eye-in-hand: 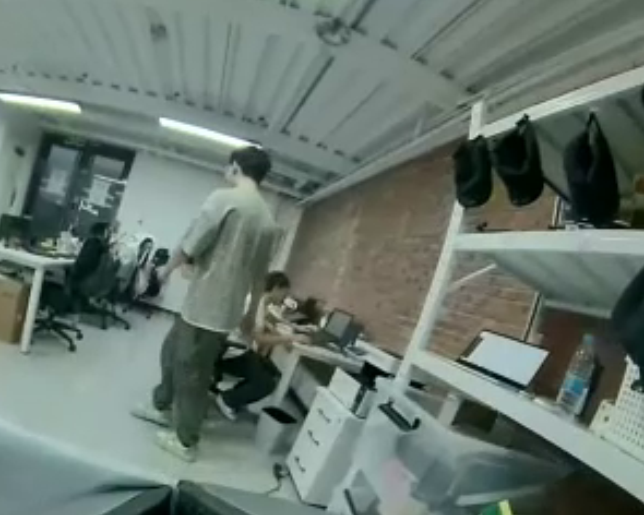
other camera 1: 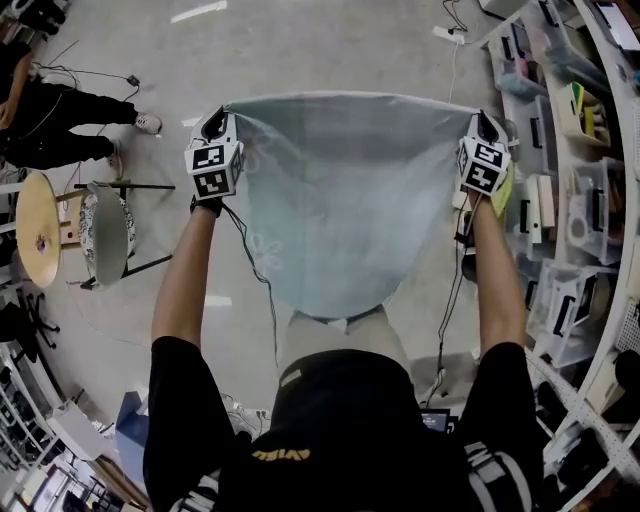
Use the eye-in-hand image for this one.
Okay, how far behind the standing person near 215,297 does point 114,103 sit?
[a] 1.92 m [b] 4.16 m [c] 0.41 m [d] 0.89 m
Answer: [a] 1.92 m
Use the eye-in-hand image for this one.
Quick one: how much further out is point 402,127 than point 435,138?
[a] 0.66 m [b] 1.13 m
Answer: [a] 0.66 m
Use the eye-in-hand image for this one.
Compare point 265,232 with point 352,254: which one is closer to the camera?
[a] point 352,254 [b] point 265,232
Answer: [b] point 265,232
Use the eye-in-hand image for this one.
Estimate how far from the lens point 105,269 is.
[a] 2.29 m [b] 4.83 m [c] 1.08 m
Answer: [a] 2.29 m
